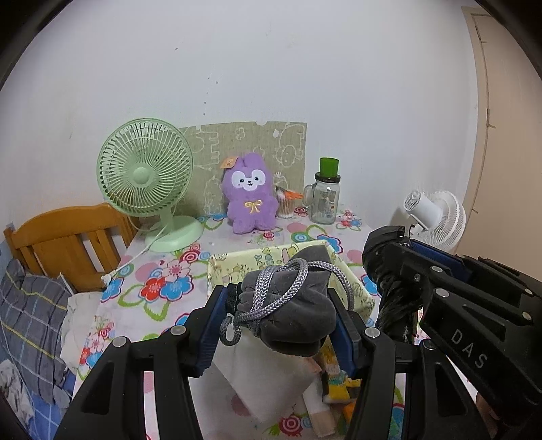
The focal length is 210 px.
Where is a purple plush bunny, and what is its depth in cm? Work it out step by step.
Position in the image: (249, 196)
Edges: (225, 198), (274, 188)
Span in pixels = √((274 - 225)² + (198 - 188)²) = 50 px
Physical span ≈ 13.4 cm
Distance = focal length × physical span / span in pixels = 210 × 13.4 / 50 = 56.3 cm
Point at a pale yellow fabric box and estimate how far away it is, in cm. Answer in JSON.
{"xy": [237, 267], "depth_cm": 31.8}
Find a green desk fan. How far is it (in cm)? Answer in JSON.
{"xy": [146, 176], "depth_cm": 33.2}
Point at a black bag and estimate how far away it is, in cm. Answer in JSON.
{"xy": [396, 294], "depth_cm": 12.2}
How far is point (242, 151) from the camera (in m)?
0.569
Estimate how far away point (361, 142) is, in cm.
62.2
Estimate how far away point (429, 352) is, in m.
0.053
